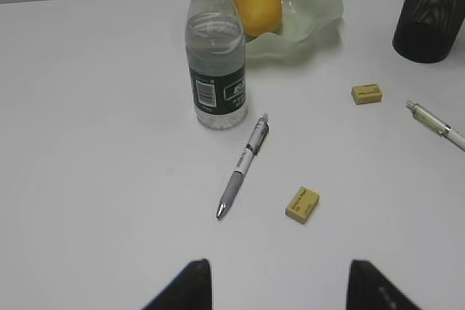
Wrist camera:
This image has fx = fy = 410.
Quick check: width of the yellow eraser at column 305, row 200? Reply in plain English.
About 0.022 m across.
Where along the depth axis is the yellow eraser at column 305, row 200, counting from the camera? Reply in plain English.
The depth is 0.404 m.
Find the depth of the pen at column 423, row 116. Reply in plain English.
I'd say 0.483 m.
